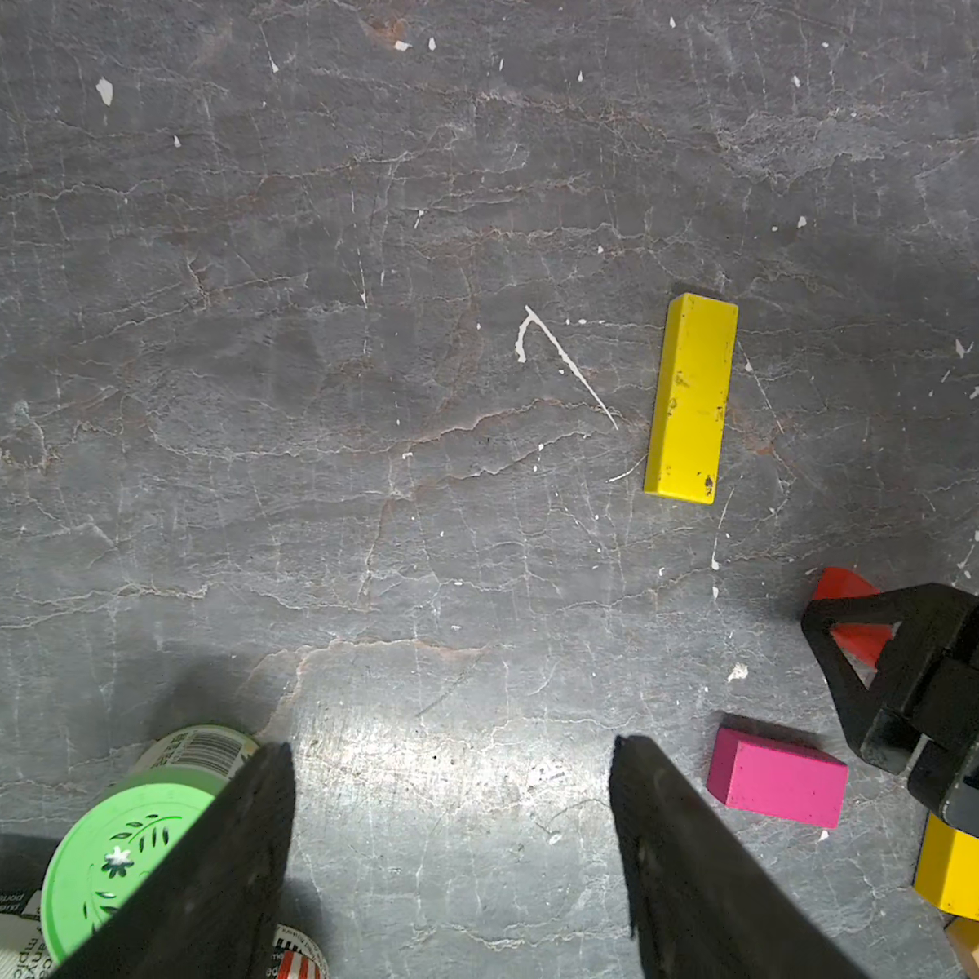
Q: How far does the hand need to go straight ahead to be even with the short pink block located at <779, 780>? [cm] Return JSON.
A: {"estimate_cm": 10.2}
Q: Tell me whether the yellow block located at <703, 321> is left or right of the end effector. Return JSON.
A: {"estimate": "right"}
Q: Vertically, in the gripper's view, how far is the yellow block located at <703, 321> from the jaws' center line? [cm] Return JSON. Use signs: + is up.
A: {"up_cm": 3.1}
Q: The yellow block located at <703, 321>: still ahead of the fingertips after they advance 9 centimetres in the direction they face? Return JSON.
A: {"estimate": true}
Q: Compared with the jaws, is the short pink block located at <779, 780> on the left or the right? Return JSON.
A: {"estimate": "right"}
